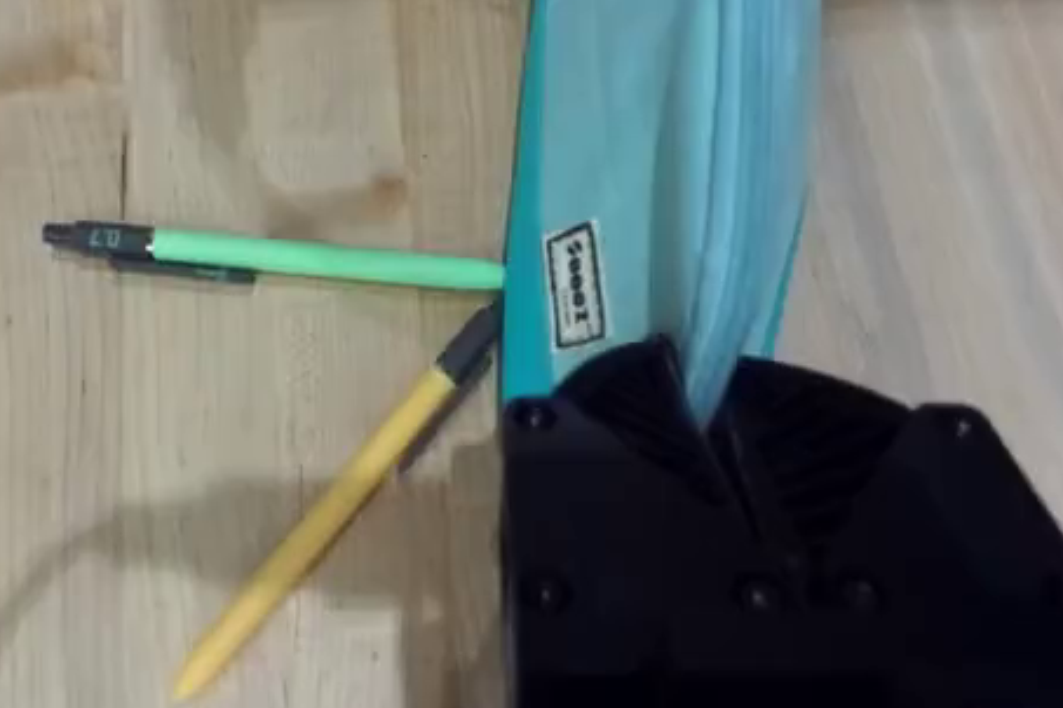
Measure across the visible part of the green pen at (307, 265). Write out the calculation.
Real size ~ 14.2 cm
Endpoints: (44, 239), (499, 285)
Apparent size = sqrt((499 - 44)**2 + (285 - 239)**2) = 457 px
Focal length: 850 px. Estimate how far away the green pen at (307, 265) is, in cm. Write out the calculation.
Distance from the camera = focal length * real size / apparent size = 850 * 14.2 / 457 = 26.4 cm
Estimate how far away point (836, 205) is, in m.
0.29
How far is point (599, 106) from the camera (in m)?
0.21
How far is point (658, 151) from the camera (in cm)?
20.0
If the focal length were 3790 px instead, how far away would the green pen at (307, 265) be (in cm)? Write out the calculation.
Distance from the camera = focal length * real size / apparent size = 3790 * 14.2 / 457 = 117.8 cm
